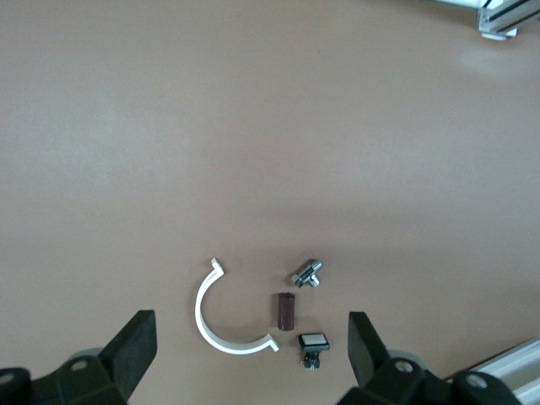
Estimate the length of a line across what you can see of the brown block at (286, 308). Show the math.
True size ≈ 6.7 cm
Opposite edges: (286, 293), (286, 331)
Size in the image = 331 − 293 = 38 px
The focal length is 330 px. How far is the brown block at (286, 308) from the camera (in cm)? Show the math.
Distance from the camera = focal length × true size ÷ size in the image = 330 × 6.7 ÷ 38 = 58.2 cm
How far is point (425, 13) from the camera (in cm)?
59.1
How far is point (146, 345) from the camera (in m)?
0.142
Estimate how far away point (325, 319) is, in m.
0.616
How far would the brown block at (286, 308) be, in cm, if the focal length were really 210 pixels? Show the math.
Distance from the camera = focal length × true size ÷ size in the image = 210 × 6.7 ÷ 38 = 37.0 cm
